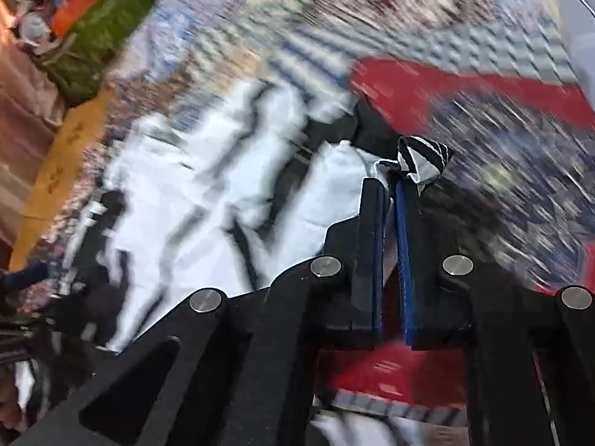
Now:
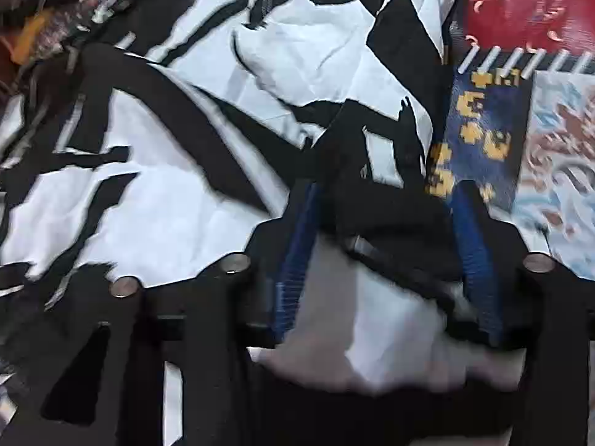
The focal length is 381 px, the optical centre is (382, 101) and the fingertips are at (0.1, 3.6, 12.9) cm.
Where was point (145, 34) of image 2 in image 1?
[102, 325]
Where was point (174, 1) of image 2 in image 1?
[114, 294]
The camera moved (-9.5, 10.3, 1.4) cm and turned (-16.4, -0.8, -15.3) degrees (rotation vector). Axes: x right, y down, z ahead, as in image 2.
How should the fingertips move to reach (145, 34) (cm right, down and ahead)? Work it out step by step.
Match in image 1: (102, 325)
Lens distortion: too large to triangulate
Depth by eye ≈ 23.5 cm
Right of the camera ≈ -17.3 cm
Down from the camera ≈ -4.8 cm
From the fingertips = (right, down, depth) − fingertips = (-17.3, -4.8, 23.5) − (0.1, 3.6, 12.9) = (-17.4, -8.4, 10.6) cm
Between the fingers? no
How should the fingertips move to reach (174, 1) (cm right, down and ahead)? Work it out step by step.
Match in image 1: (114, 294)
Lens distortion: too large to triangulate
Depth by eye ≈ 24.6 cm
Right of the camera ≈ -15.5 cm
Down from the camera ≈ -7.4 cm
From the fingertips = (right, down, depth) − fingertips = (-15.5, -7.4, 24.6) − (0.1, 3.6, 12.9) = (-15.6, -11.0, 11.7) cm
Between the fingers? no
